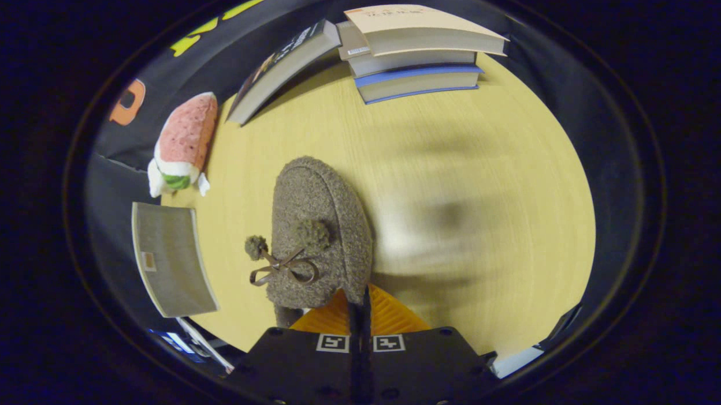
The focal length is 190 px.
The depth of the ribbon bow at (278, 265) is 12 cm.
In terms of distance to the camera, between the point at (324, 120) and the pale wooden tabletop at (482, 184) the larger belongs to the point at (324, 120).
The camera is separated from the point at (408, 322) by 8 cm.
